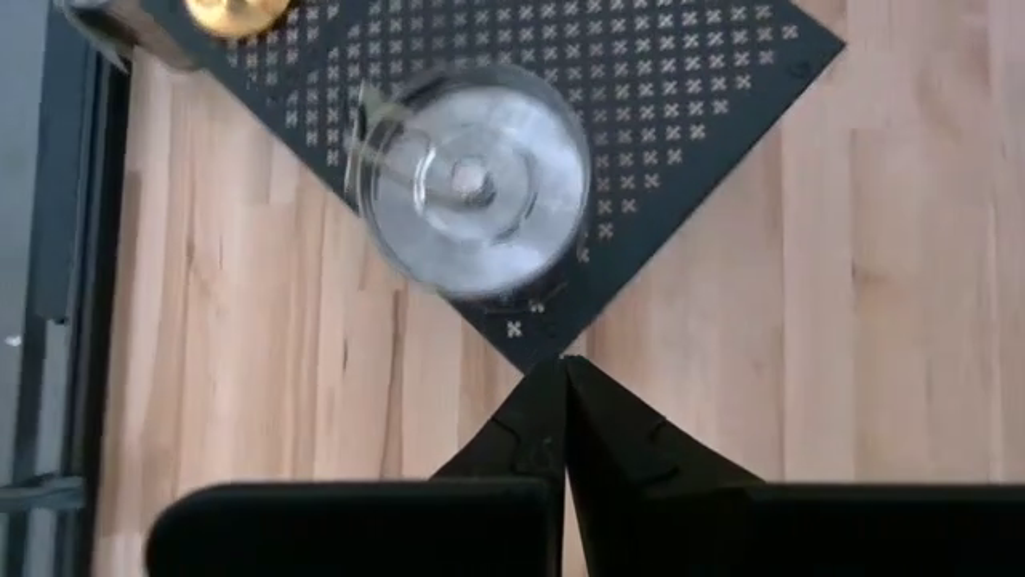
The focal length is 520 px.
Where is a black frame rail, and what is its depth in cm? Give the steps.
Location: (84, 106)
Opposite edges: (28, 293), (111, 300)
Apparent span = sqrt((111 - 28)**2 + (300 - 293)**2) = 83 px
Actual span ~ 7.0 cm
Depth = focal length * actual span / apparent span = 520 * 7.0 / 83 = 43.9 cm
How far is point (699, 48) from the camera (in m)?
0.249
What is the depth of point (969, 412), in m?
0.350
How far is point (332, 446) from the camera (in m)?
0.395
